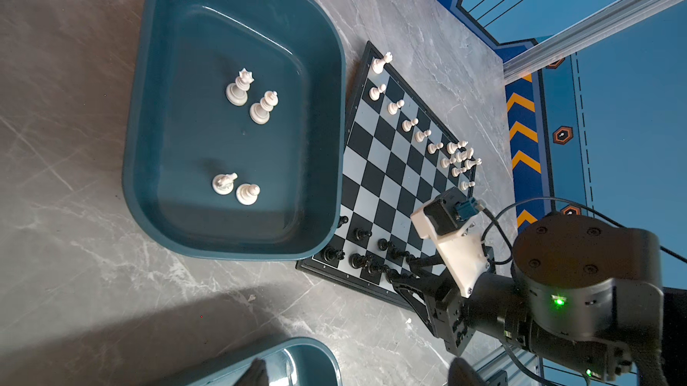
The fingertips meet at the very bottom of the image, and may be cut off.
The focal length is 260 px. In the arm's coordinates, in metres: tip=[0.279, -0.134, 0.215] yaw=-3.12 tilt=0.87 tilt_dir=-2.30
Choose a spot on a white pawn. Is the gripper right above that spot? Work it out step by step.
White pawn: pixel (260, 109)
Spot straight below the gripper: (225, 305)
Gap right in the picture ≈ 0.018 m
Gap up in the picture ≈ 0.187 m
Picture right, in the arm's axes = (cos(yaw), sin(yaw)) = (cos(-3.12), sin(-3.12)) = (-1.000, -0.022)
Picture up, in the arm's axes = (-sin(yaw), cos(yaw)) = (0.022, -1.000)
Move = gap right * picture right + gap up * picture up = 0.018 * (-1.000, -0.022) + 0.187 * (0.022, -1.000) = (-0.014, -0.187) m
New position = tip + move = (0.279, -0.134) + (-0.014, -0.187) = (0.265, -0.321) m
Length of the move = sqrt((-0.014)^2 + (-0.187)^2) = 0.188 m
Lined up (within 0.02 m)? 0.188 >= 0.02, so no
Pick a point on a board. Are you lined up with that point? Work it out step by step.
Board: pixel (396, 177)
Spot straight below the gripper: (225, 305)
Gap right in the picture ≈ 0.217 m
Gap up in the picture ≈ 0.156 m
Picture right, in the arm's axes = (cos(yaw), sin(yaw)) = (cos(-3.12), sin(-3.12)) = (-1.000, -0.022)
Picture up, in the arm's axes = (-sin(yaw), cos(yaw)) = (0.022, -1.000)
Move = gap right * picture right + gap up * picture up = 0.217 * (-1.000, -0.022) + 0.156 * (0.022, -1.000) = (-0.214, -0.161) m
New position = tip + move = (0.279, -0.134) + (-0.214, -0.161) = (0.065, -0.295) m
Length of the move = sqrt((-0.214)^2 + (-0.161)^2) = 0.268 m
Lined up (within 0.02 m)? 0.268 >= 0.02, so no
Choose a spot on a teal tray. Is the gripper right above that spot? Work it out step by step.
Teal tray: pixel (193, 137)
Spot straight below the gripper: (225, 305)
Gap right in the picture ≈ -0.037 m
Gap up in the picture ≈ 0.148 m
Picture right, in the arm's axes = (cos(yaw), sin(yaw)) = (cos(-3.12), sin(-3.12)) = (-1.000, -0.022)
Picture up, in the arm's axes = (-sin(yaw), cos(yaw)) = (0.022, -1.000)
Move = gap right * picture right + gap up * picture up = -0.037 * (-1.000, -0.022) + 0.148 * (0.022, -1.000) = (0.040, -0.147) m
New position = tip + move = (0.279, -0.134) + (0.040, -0.147) = (0.319, -0.281) m
Length of the move = sqrt(0.040^2 + (-0.147)^2) = 0.152 m
Lined up (within 0.02 m)? 0.152 >= 0.02, so no
